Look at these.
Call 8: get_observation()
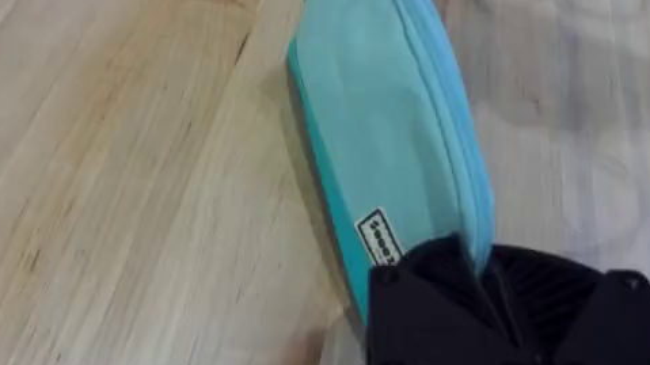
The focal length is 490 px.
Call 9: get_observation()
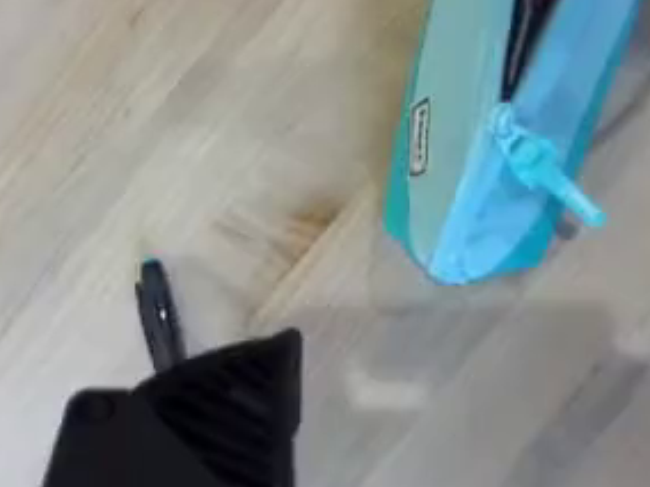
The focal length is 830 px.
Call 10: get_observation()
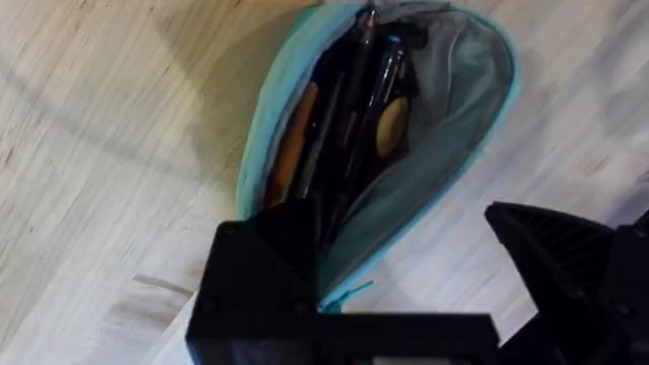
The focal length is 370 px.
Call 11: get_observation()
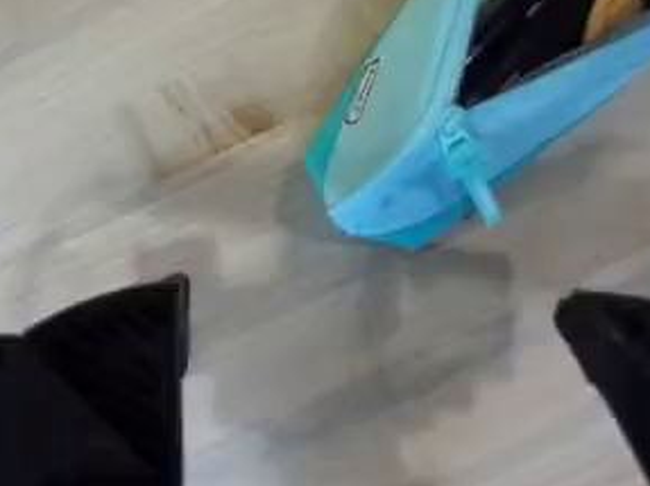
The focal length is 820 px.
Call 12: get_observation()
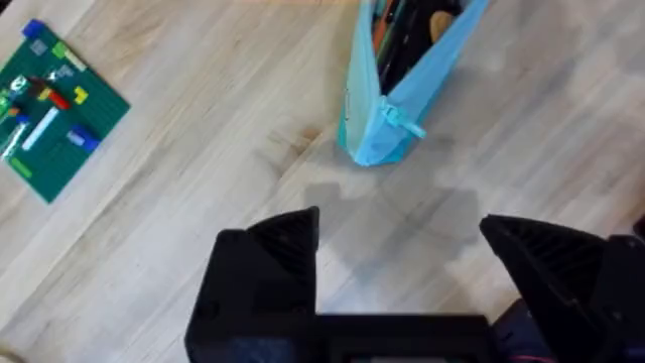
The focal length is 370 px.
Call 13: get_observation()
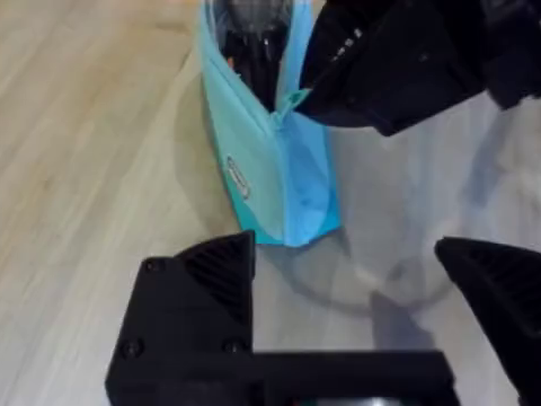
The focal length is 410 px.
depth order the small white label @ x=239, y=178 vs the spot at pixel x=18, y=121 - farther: the spot at pixel x=18, y=121
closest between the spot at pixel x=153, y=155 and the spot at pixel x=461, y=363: the spot at pixel x=461, y=363
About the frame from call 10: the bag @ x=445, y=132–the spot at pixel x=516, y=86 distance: 44 mm
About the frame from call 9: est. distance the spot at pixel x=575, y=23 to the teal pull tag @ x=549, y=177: 58 mm
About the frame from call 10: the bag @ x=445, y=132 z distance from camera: 217 mm
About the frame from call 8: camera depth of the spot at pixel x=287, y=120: 312 mm
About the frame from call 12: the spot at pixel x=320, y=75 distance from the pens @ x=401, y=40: 97 mm
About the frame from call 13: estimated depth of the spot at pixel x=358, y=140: 375 mm
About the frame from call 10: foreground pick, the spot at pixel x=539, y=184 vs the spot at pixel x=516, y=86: the spot at pixel x=516, y=86
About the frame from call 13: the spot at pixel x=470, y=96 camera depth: 176 mm
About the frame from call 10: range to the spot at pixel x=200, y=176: 253 mm
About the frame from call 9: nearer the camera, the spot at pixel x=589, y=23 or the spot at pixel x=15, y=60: the spot at pixel x=589, y=23
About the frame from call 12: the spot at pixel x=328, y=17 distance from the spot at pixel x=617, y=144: 343 mm
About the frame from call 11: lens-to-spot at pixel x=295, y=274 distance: 433 mm
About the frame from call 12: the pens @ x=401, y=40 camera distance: 376 mm
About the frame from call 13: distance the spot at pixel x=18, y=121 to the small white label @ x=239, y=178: 209 mm
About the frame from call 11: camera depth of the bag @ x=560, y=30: 416 mm
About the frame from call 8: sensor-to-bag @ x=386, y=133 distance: 217 mm
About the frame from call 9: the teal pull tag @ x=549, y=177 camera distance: 319 mm
